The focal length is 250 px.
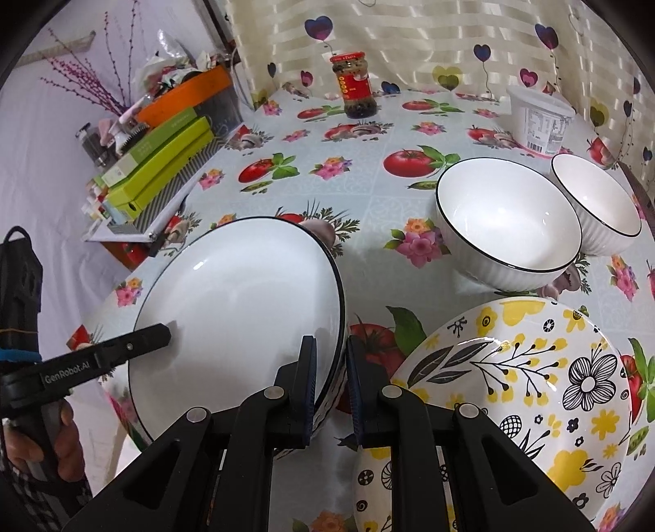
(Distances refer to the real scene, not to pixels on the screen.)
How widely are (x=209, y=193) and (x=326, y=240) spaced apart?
0.274 m

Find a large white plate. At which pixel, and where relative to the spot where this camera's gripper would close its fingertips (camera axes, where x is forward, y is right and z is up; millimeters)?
(242,315), offset (47, -63, 9)

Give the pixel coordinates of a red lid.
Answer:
[348, 57]

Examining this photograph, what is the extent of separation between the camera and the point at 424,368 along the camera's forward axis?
11.7 centimetres

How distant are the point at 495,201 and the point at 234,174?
400 mm

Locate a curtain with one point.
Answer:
(409, 32)

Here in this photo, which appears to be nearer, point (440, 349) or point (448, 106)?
point (440, 349)

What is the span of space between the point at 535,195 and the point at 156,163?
61.0cm

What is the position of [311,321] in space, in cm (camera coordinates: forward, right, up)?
(15.0, -0.9, -2.6)

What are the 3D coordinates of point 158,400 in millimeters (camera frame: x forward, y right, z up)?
(139, -124, -90)

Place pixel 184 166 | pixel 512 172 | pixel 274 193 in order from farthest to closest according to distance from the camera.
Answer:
pixel 184 166 > pixel 274 193 > pixel 512 172

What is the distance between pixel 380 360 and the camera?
0.547 feet

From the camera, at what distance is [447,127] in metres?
0.324

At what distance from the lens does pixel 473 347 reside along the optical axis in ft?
0.405

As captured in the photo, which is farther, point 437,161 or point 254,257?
point 437,161

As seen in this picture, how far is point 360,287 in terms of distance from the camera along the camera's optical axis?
0.204 metres

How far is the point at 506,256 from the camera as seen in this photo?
0.172 metres

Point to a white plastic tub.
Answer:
(540, 119)

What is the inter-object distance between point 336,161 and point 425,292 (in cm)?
23.4

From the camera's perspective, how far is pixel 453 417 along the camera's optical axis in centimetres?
6.5

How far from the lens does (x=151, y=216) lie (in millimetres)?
417
